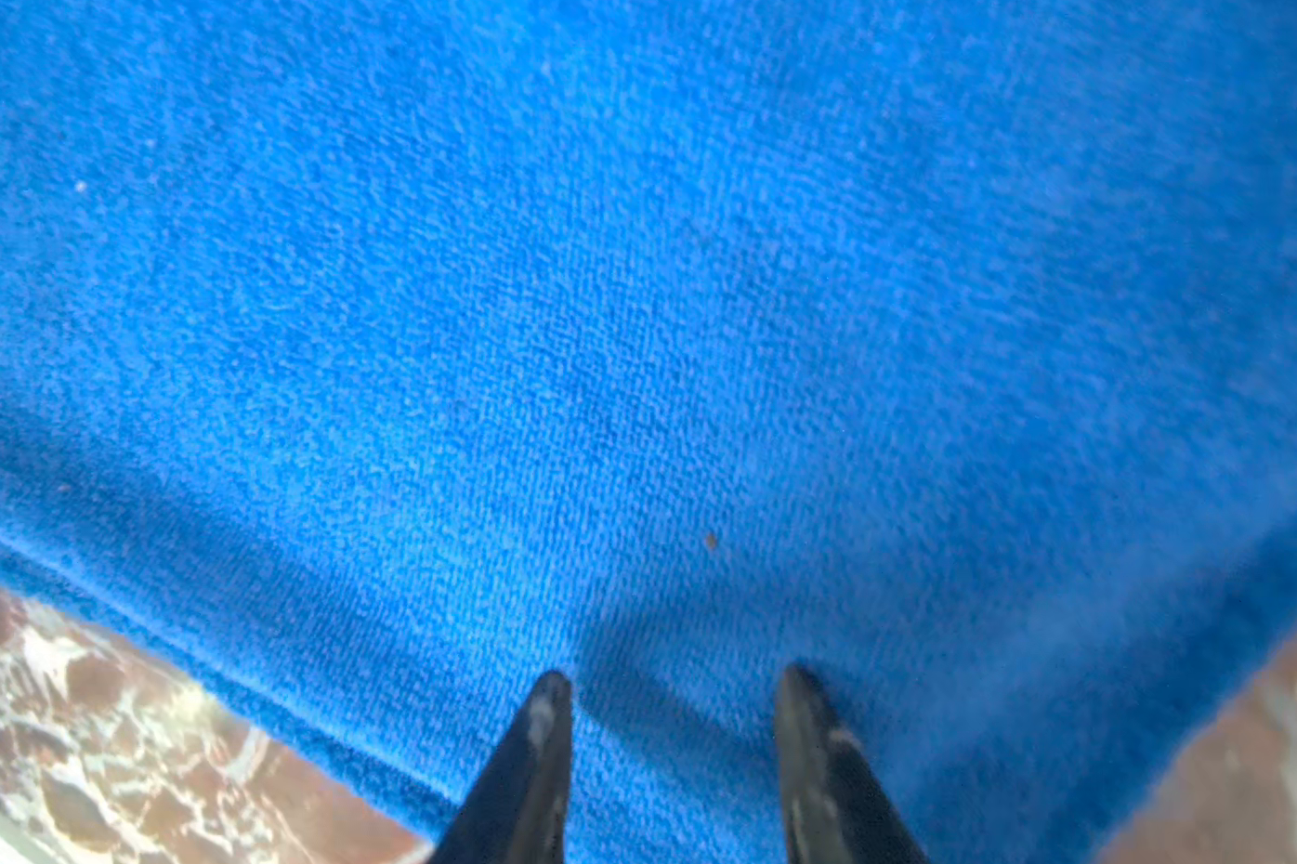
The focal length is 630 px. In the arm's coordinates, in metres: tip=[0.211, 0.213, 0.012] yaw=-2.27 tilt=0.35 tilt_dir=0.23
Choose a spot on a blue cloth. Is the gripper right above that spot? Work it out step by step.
Blue cloth: at (661, 238)
Where the gripper would land: (664, 683)
Error right in the image ≈ -0.001 m
Error up in the image ≈ 0.063 m
Image right, in the arm's axes = (cos(yaw), sin(yaw)) = (cos(-2.27), sin(-2.27)) = (-0.644, -0.765)
Image up, in the arm's axes = (-sin(yaw), cos(yaw)) = (0.765, -0.644)
Move = error right × image right + error up × image up = -0.001 × (-0.644, -0.765) + 0.063 × (0.765, -0.644) = (0.049, -0.040) m
Target = tip + move = (0.211, 0.213) + (0.049, -0.040) = (0.260, 0.173) m
Length of the move = √(0.049² + (-0.040)²) = 0.063 m
Lined up (within 0.02 m)? 0.063 ≥ 0.02, so no
